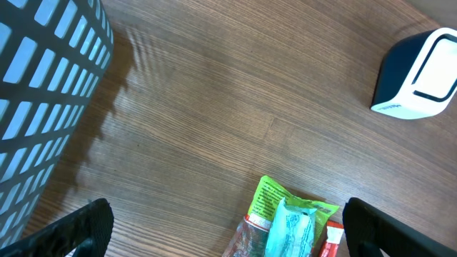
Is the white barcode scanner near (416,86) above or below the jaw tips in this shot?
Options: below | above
above
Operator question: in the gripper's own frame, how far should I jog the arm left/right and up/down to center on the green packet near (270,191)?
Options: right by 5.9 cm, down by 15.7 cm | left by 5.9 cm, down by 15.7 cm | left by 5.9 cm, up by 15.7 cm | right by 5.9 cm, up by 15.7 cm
right by 5.9 cm, down by 15.7 cm
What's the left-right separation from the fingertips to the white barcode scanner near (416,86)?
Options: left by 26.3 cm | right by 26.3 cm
right by 26.3 cm
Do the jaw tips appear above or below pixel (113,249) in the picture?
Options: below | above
above
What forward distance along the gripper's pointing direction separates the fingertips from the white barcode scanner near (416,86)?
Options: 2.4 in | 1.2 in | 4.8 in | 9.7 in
9.7 in
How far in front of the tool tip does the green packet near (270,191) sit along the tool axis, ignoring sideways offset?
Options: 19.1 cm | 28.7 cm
19.1 cm
